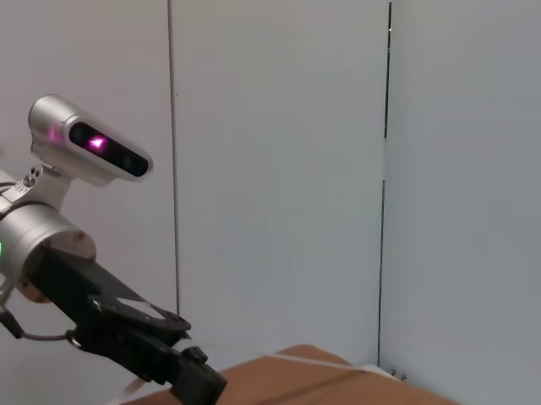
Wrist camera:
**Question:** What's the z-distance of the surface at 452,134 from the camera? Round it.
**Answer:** 80 cm, roughly.

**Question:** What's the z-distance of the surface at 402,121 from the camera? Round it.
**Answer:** 88 cm, roughly.

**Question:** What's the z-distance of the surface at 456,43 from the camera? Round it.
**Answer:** 78 cm, roughly.

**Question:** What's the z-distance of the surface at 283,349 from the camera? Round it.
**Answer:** 87 cm, roughly.

